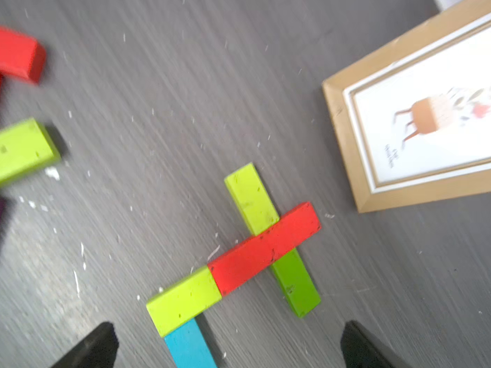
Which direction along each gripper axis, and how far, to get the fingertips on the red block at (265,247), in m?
0.029 to the right / 0.051 down / 0.119 forward
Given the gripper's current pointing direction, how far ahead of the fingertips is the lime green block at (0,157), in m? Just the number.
0.105
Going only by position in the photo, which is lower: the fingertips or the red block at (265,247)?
the fingertips
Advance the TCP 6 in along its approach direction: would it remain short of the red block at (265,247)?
no
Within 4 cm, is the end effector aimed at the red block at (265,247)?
no
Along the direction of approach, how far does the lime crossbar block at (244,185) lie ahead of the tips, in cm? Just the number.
14.2
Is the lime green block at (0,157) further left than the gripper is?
yes
